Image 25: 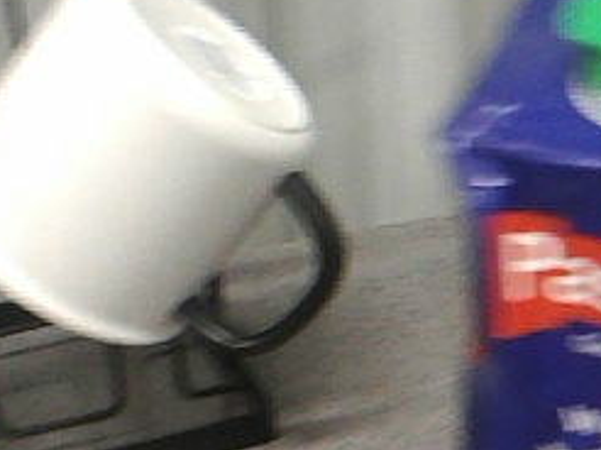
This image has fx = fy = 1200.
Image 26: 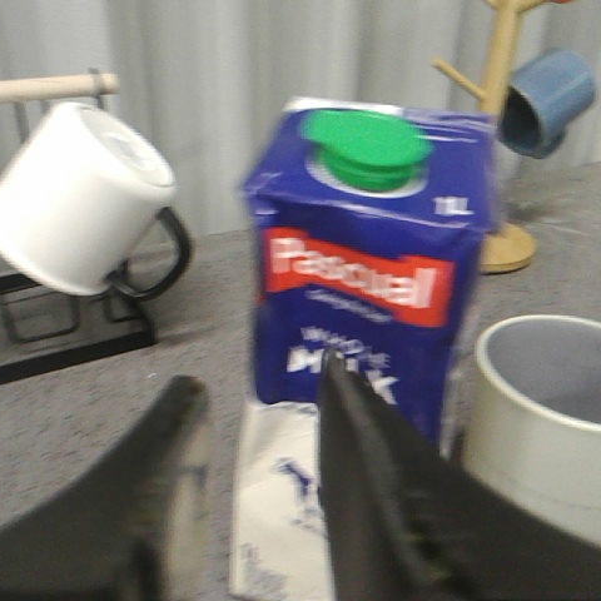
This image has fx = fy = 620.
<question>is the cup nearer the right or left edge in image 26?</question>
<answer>left</answer>
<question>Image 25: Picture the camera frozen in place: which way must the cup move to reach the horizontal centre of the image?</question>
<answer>right</answer>
